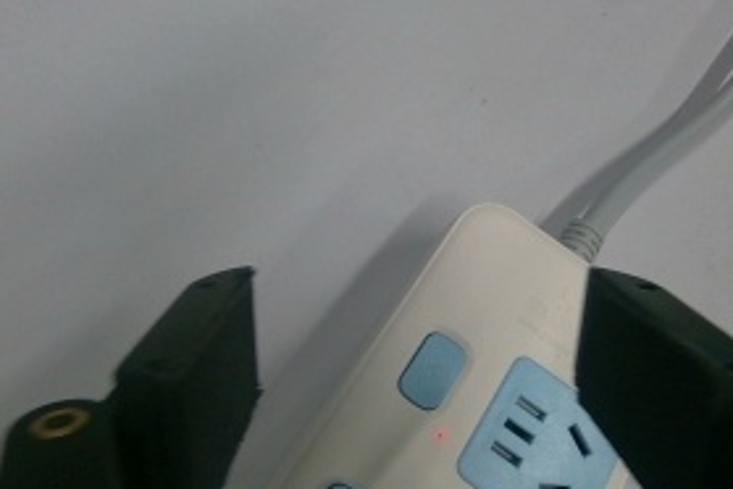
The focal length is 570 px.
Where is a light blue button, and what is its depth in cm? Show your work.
Location: (434, 369)
Edges: (412, 402), (453, 341)
Apparent size = √((453 − 412)² + (402 − 341)²) = 73 px
True size ≈ 1.8 cm
Distance = focal length × true size / apparent size = 570 × 1.8 / 73 = 14.1 cm
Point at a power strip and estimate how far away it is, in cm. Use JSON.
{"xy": [455, 477], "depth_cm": 13.3}
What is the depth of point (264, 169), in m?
0.176
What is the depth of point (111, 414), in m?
0.068
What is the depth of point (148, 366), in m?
0.069
